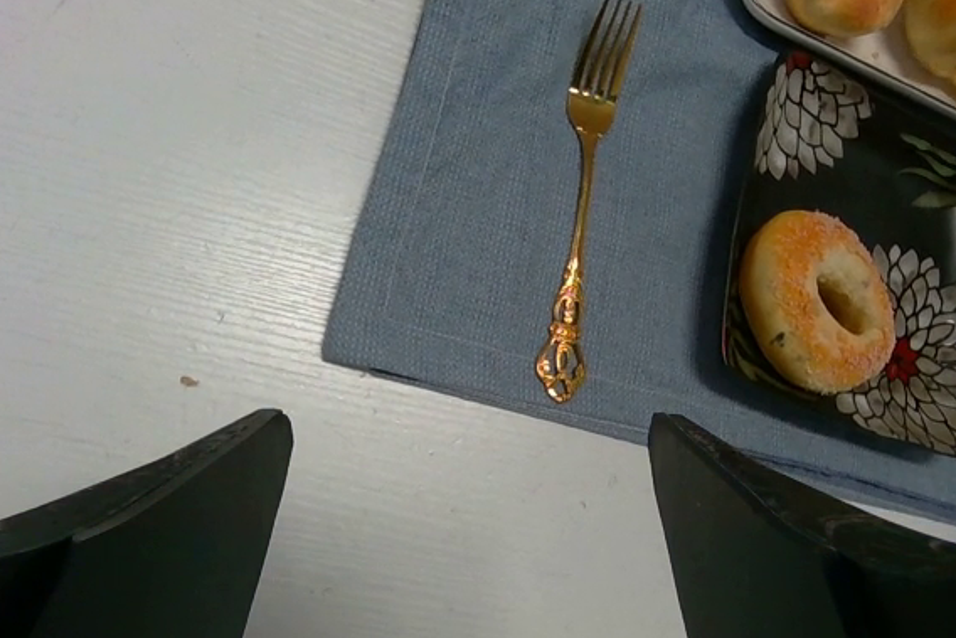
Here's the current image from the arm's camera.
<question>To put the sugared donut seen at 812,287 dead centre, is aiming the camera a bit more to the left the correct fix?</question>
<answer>No</answer>
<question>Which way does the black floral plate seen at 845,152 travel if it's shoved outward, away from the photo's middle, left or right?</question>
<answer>Right</answer>
